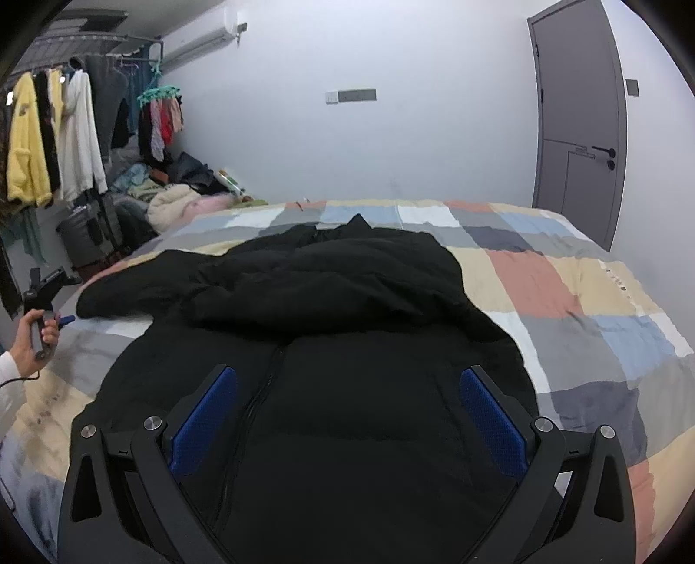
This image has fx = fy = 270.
Query: The spot at (426, 500) or the spot at (199, 431): which one is farther away from the camera?
[A] the spot at (199, 431)
[B] the spot at (426, 500)
Result: [B]
Query: Looking at this photo, what's the depth of the spot at (427, 501)?
[A] 2.9 inches
[B] 5.9 inches
Result: [B]
Query: which is nearer, the spot at (224, 381) or the spot at (550, 249)
[A] the spot at (550, 249)
[B] the spot at (224, 381)
Result: [B]
Query: Quick one: depth of the spot at (319, 128)?
[A] 263.5 inches
[B] 64.3 inches
[C] 130.2 inches
Result: [B]
Query: What is the distance between the camera and the spot at (256, 440)?
[A] 12.4 inches
[B] 30.3 inches
[C] 7.9 inches
[D] 19.4 inches
Result: [C]
Query: Give the 3D distance separating the spot at (427, 501) and the spot at (256, 440).
[A] 3.9 inches
[B] 6.0 inches
[C] 2.6 inches
[D] 9.2 inches
Result: [B]
